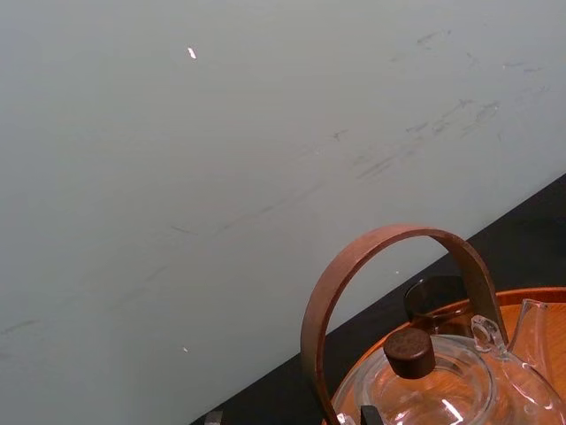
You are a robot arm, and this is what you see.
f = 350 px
Distance of the spot at pixel x=159, y=386 relative to the spot at pixel x=455, y=158? Answer in inches. 18.1 inches
Tell me the distance between the spot at pixel x=421, y=104 and the spot at pixel x=358, y=224. Answer in inches. 6.6 inches
So how far away from us is the spot at pixel x=358, y=224 in this picture? Answer in inches. 17.0 inches
What's the depth of the spot at pixel x=38, y=134 in this frame? Answer in inches. 12.3 inches
From the camera, how far is the spot at pixel x=455, y=158? Answer in inches. 18.3 inches
